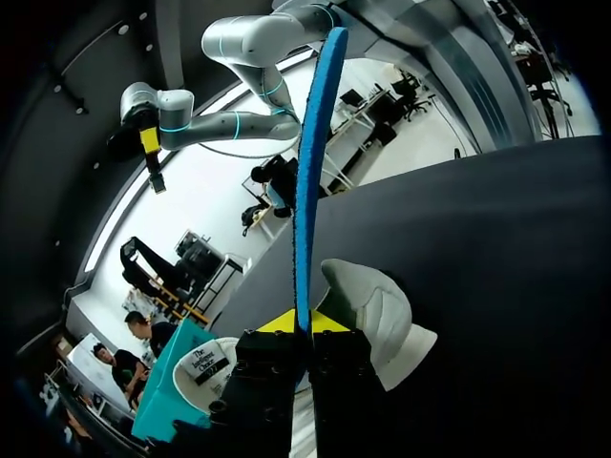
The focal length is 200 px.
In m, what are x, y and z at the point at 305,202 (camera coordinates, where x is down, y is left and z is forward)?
(-0.012, -0.001, 0.077)

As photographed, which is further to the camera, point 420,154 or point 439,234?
point 420,154

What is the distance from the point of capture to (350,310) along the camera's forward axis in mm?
135

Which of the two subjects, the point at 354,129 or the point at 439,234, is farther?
the point at 354,129

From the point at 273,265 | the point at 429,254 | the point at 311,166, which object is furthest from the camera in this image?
the point at 273,265

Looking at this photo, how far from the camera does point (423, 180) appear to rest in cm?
32.3

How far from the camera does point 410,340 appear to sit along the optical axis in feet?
0.464

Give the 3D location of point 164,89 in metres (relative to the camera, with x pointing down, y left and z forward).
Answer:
(-1.960, 1.885, 1.689)

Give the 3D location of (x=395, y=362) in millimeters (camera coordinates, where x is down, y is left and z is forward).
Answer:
(112, -80, 137)

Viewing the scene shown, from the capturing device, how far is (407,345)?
14.0cm

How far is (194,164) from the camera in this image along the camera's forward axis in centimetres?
272.3

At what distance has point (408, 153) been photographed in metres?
2.274

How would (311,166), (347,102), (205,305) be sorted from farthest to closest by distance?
1. (347,102)
2. (205,305)
3. (311,166)

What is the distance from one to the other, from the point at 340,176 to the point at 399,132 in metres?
1.469

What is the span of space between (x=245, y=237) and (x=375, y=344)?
9.948 feet

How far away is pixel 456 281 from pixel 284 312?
329mm

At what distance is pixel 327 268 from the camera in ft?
0.495

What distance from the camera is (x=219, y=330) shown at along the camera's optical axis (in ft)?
2.083

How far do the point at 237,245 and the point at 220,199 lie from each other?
0.755m

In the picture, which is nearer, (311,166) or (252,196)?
(311,166)

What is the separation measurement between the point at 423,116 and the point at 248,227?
3487 mm

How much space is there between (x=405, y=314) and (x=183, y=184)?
10.820 ft

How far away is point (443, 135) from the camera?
5.934ft
